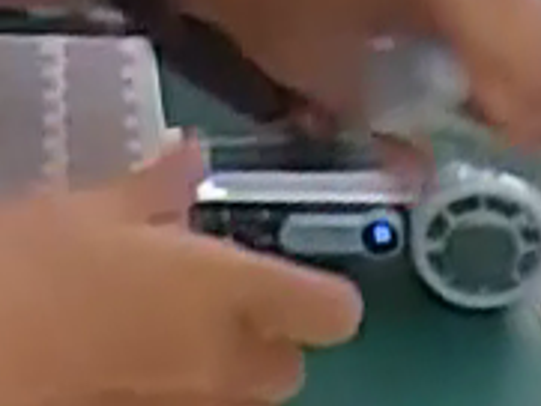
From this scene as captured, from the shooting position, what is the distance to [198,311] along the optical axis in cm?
50.0

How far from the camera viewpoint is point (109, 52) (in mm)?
906

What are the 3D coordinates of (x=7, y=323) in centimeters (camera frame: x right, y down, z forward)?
(-6.6, 3.0, 46.5)

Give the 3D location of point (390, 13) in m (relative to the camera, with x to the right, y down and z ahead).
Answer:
(0.045, -0.071, 0.689)

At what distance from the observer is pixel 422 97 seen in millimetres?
544

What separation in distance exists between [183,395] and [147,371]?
1.2cm

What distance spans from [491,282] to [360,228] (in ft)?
0.194

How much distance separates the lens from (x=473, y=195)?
28.32 inches

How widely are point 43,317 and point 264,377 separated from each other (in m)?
0.064

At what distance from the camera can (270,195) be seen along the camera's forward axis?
2.554ft

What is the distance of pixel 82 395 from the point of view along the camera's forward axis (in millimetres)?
469

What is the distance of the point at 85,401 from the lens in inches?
18.45

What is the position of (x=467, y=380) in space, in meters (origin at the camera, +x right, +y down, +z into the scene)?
(0.085, 0.076, 0.788)

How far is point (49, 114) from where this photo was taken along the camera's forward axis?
102.7cm

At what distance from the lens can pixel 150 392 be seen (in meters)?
0.483
